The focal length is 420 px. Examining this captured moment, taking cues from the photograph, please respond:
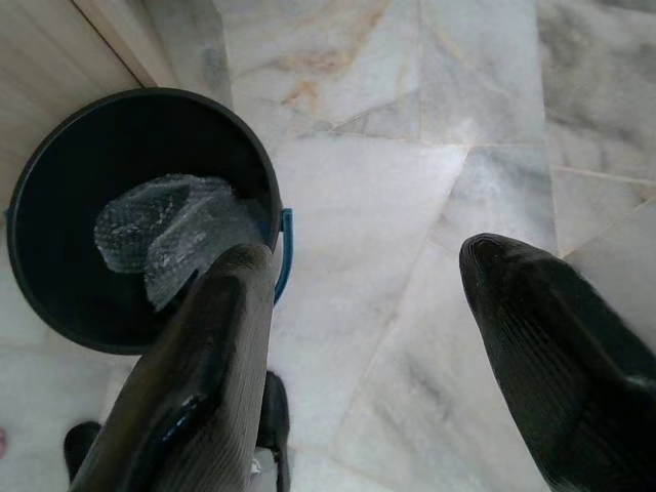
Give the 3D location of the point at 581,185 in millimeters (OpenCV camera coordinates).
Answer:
(441, -99, 714)

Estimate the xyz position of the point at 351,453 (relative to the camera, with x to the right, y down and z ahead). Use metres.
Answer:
(0.038, 0.330, 0.645)

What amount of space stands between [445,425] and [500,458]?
0.317ft

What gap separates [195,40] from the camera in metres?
0.761

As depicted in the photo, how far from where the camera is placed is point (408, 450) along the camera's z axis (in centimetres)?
64.4

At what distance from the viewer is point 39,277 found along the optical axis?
0.435 metres

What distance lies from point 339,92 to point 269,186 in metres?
0.370

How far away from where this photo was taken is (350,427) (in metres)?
0.651

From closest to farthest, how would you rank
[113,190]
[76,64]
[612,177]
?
[76,64]
[113,190]
[612,177]

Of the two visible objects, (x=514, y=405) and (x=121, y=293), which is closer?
(x=514, y=405)

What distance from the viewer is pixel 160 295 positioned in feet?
1.854

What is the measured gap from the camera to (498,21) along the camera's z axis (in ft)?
2.482

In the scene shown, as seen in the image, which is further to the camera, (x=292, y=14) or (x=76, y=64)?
(x=292, y=14)

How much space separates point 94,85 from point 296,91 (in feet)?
1.187

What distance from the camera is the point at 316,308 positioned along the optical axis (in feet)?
2.238

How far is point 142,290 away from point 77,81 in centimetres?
27.4

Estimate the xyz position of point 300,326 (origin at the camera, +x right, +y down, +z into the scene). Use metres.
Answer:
(-0.043, 0.138, 0.678)

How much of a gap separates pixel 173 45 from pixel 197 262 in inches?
17.19

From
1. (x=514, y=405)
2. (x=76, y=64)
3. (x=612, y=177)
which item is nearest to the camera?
(x=514, y=405)

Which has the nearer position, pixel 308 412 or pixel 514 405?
pixel 514 405

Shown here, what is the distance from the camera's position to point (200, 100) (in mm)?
456

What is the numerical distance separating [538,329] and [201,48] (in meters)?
0.829

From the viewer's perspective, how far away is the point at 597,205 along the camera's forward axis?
709 millimetres
